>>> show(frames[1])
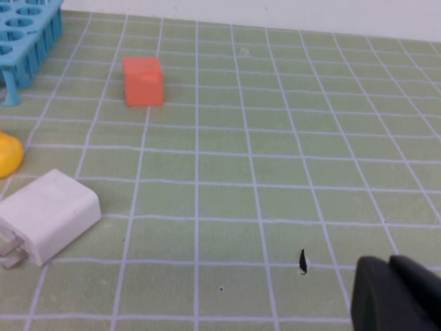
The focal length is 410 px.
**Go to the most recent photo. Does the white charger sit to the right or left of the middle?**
left

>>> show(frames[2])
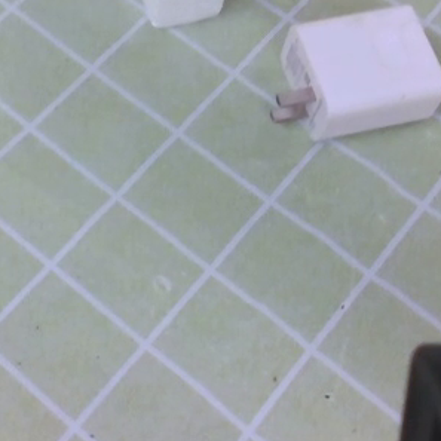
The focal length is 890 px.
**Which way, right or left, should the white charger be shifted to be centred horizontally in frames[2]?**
left

